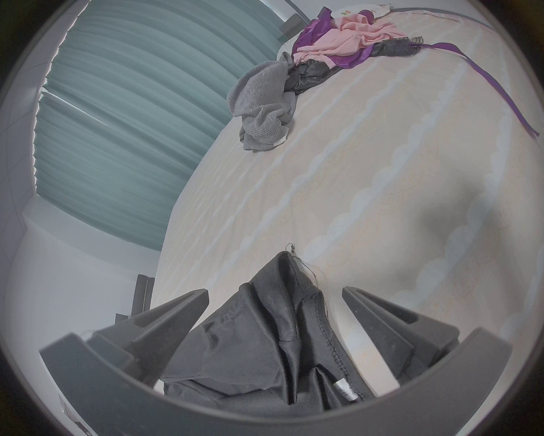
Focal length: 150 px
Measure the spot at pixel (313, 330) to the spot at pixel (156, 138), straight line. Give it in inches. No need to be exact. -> About 68 in.
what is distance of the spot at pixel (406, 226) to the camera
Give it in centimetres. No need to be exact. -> About 8 cm.
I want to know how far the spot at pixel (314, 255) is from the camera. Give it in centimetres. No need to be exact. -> About 13 cm.
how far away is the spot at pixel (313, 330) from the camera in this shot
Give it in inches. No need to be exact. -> About 4 in.
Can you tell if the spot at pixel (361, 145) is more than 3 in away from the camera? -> Yes.
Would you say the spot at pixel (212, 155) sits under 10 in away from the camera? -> No.
